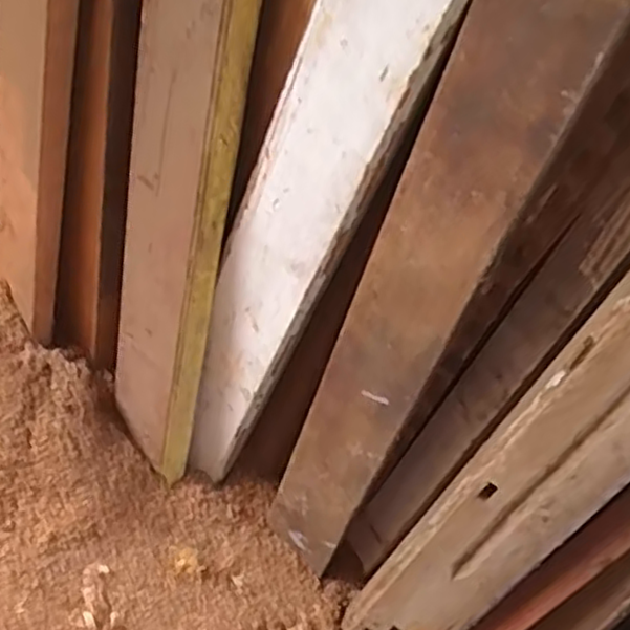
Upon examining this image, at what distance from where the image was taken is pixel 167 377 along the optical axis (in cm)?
105.1

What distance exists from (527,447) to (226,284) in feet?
1.404

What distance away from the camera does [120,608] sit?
1.009 meters

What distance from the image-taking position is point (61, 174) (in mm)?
1019

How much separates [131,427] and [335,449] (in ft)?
1.079

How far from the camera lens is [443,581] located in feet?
3.290

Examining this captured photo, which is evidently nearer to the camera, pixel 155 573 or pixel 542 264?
pixel 542 264

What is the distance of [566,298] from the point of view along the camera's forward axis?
881 mm

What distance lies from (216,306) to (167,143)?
0.228 meters

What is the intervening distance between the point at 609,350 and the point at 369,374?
287mm

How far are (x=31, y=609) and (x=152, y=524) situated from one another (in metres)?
0.202

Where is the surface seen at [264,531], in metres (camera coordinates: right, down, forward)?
(-0.081, 0.350, 1.167)

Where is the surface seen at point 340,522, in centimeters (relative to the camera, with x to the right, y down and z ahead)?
(3.8, 31.3, 109.7)

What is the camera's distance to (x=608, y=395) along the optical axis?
31.82 inches

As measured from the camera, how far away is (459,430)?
103.6 centimetres

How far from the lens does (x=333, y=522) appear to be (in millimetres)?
1100

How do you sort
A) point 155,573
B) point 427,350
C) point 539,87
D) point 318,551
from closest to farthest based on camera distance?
point 539,87 < point 427,350 < point 155,573 < point 318,551

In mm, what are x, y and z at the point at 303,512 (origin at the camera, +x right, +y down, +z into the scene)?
(-18, 304, 1120)

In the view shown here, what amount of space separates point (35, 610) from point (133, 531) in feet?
0.559

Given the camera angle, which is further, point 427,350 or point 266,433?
point 266,433

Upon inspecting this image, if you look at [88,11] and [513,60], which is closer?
[513,60]

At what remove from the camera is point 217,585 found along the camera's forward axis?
1.074 meters

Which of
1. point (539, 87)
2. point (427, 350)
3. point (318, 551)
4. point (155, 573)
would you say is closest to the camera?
point (539, 87)
